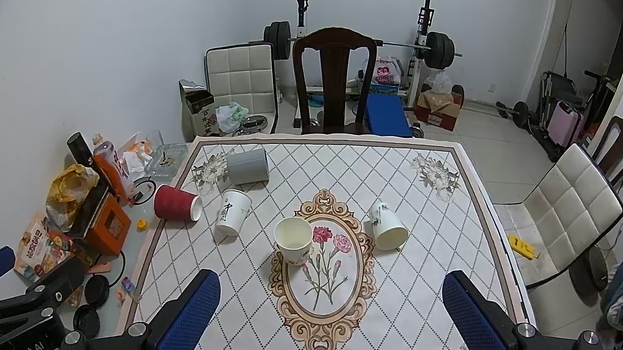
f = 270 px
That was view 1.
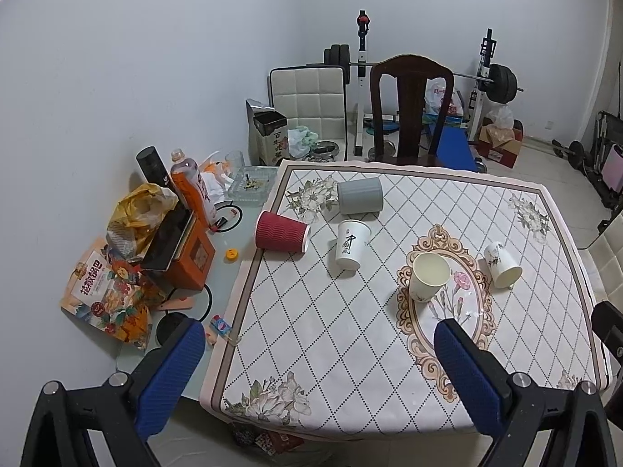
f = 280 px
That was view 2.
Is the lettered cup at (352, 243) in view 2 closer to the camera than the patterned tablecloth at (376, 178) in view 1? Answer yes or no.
yes
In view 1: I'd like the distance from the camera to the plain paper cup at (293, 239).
0.493 m
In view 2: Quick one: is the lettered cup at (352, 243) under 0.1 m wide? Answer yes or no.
yes
